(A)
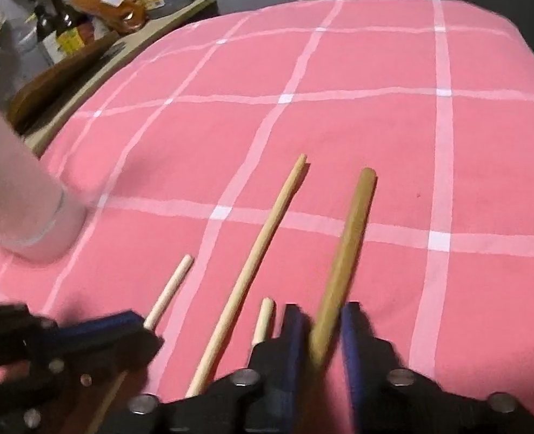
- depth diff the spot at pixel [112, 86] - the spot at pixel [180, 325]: 21.4 cm
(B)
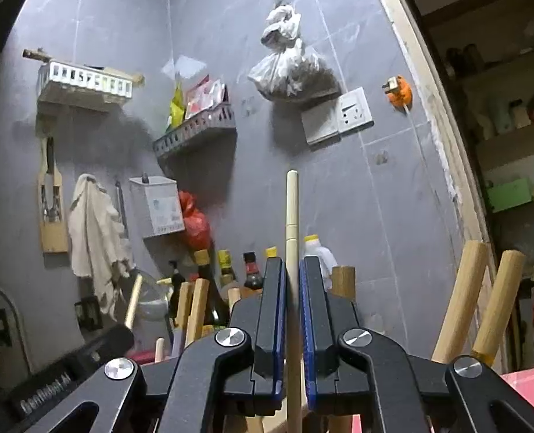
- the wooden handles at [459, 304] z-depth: 8.8 cm
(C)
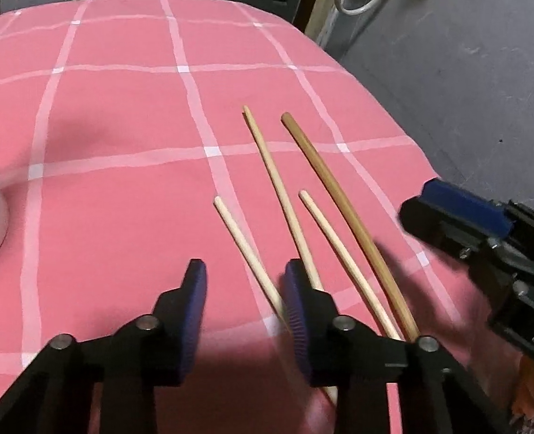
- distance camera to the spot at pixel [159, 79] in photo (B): 111.8 cm
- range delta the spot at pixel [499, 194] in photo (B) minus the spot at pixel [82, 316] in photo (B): 77.9 cm
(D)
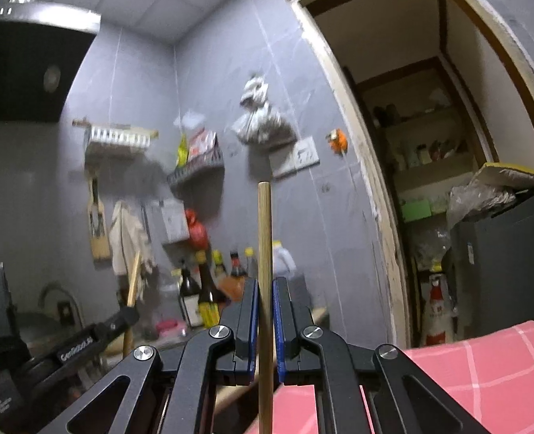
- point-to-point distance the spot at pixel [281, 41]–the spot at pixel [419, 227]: 156.3 cm
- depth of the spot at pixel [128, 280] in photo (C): 11.4 cm
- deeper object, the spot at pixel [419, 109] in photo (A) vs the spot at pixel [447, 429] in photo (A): The spot at pixel [419, 109] in photo (A)
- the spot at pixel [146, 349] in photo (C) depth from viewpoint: 7.0 cm
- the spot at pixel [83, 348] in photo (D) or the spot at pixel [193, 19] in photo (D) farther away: The spot at pixel [193, 19] in photo (D)
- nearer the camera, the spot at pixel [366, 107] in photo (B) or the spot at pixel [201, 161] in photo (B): The spot at pixel [366, 107] in photo (B)
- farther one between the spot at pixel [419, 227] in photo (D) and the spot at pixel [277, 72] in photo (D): The spot at pixel [419, 227] in photo (D)
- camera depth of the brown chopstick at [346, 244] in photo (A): 13.4 cm
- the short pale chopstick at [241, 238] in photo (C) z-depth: 14.3 cm
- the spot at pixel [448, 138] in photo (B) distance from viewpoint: 66.6 cm
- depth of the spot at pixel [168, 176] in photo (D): 100.7 cm
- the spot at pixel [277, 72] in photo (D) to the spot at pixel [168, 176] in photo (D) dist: 63.5 cm
